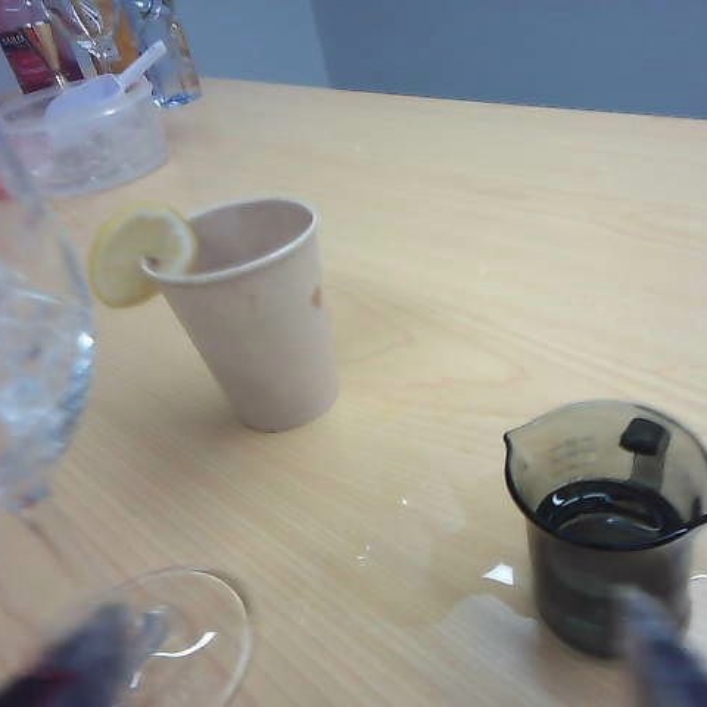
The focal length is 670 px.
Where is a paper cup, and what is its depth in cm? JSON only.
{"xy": [252, 308], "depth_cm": 27.5}
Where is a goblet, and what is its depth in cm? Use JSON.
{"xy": [16, 368], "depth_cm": 14.5}
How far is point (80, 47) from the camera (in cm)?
78.7
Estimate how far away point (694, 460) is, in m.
0.210
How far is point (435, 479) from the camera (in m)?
0.285
